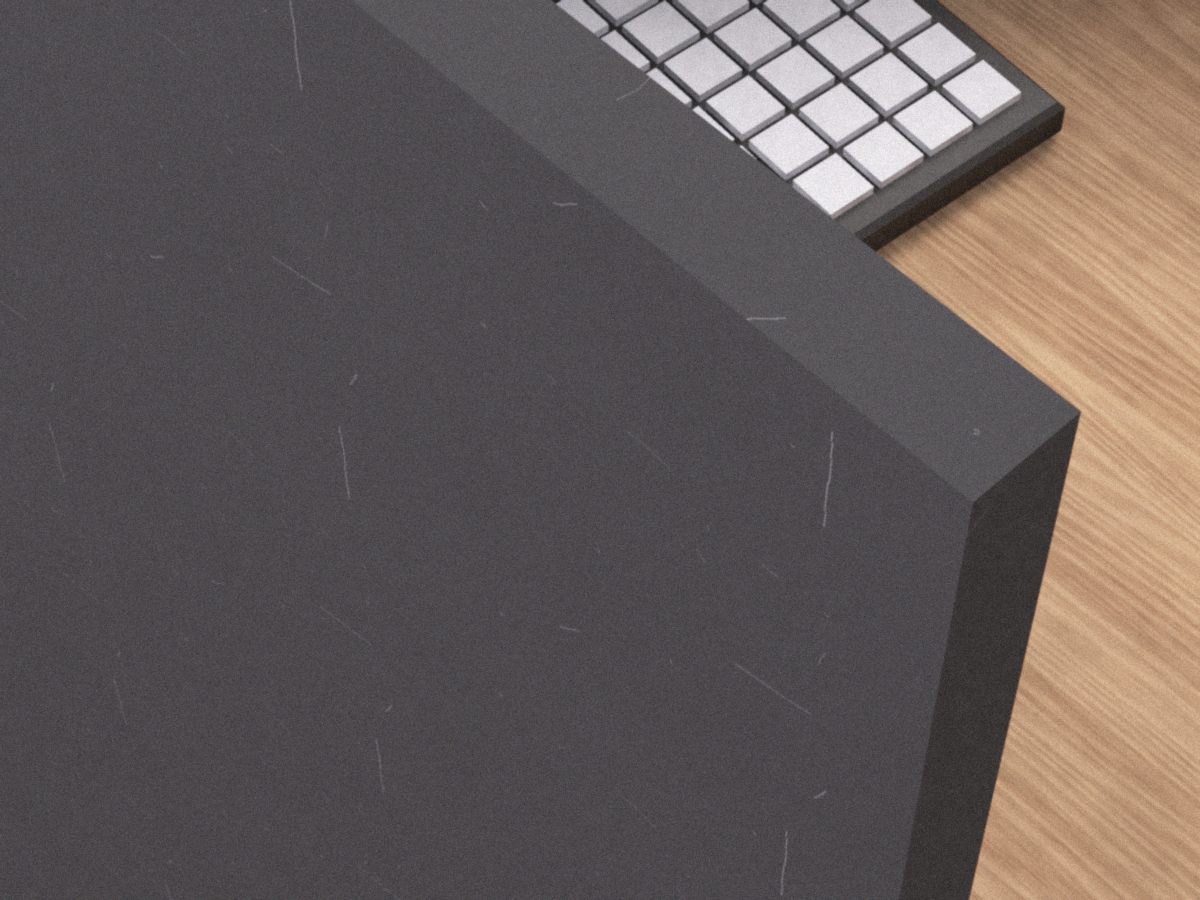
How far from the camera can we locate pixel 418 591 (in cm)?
53.0

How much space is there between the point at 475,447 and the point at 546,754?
8.0cm

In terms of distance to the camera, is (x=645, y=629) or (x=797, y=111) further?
(x=797, y=111)

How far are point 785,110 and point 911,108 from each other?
3.6 cm

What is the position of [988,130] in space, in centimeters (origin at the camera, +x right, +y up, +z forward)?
(11.1, 9.1, 85.1)

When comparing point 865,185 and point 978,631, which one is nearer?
point 978,631

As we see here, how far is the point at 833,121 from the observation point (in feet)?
2.785

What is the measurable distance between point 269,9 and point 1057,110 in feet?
1.517

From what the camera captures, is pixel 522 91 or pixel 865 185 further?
pixel 865 185

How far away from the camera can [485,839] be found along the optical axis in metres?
0.584

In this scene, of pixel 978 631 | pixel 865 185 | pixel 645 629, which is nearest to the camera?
pixel 978 631

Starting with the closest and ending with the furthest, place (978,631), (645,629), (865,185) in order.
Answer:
(978,631), (645,629), (865,185)

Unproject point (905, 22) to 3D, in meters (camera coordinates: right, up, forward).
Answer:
(0.090, 0.125, 0.871)

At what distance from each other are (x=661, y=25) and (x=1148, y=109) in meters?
0.145

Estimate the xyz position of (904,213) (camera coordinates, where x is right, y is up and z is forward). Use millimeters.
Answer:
(86, 67, 837)

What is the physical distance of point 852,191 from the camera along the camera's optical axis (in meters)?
0.834

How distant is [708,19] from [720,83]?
25 millimetres

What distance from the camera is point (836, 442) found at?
380 millimetres

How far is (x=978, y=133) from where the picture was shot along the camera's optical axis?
0.851 metres

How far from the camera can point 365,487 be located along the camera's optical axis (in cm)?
51.9

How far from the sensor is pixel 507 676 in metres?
0.521

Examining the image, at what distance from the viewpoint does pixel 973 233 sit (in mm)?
847

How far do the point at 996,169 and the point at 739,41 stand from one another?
0.084 meters
